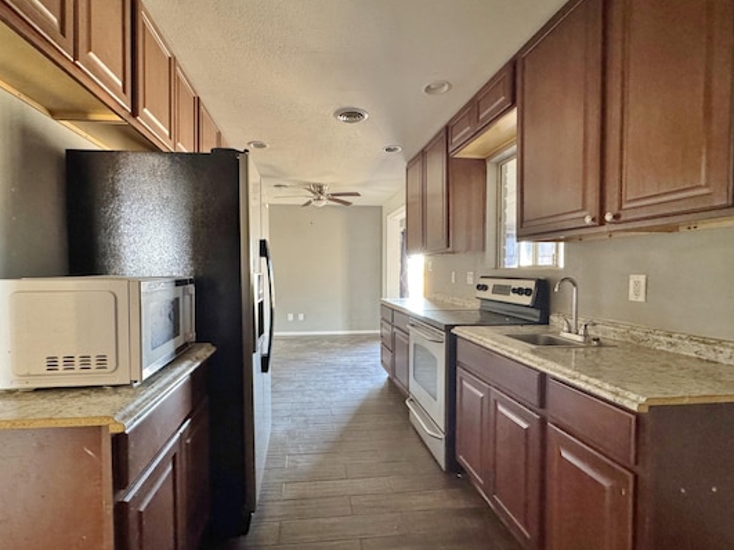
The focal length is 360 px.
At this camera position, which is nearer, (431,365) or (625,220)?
(625,220)

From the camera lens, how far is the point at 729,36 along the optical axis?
112 centimetres

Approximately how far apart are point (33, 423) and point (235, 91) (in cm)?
220

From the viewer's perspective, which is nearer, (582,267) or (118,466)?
(118,466)

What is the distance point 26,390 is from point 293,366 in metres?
3.57

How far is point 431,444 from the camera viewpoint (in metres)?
2.37

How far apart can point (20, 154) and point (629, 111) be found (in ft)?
7.62

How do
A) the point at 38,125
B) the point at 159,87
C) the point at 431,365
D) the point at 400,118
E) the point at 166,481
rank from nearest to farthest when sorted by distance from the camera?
the point at 166,481
the point at 38,125
the point at 159,87
the point at 431,365
the point at 400,118

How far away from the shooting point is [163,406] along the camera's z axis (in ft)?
3.61

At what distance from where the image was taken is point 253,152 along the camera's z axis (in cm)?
355

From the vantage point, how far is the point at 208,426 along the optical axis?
159 cm

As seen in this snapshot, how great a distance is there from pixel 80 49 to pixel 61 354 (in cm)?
98

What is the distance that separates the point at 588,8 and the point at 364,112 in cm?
147

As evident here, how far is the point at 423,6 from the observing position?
5.43 ft

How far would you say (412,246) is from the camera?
4.02 metres

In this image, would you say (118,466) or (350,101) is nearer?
(118,466)

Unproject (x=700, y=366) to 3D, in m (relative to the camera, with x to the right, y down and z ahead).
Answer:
(1.11, 0.31, 1.31)

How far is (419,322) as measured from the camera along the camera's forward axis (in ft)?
8.63

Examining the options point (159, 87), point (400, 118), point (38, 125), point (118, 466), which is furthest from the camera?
point (400, 118)

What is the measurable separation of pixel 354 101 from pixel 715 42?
1.85m

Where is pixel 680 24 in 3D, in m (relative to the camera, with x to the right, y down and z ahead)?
(0.98, -0.79, 1.25)

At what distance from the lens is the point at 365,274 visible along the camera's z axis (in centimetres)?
669

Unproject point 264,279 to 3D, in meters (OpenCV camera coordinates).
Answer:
(-0.61, 0.03, 2.11)
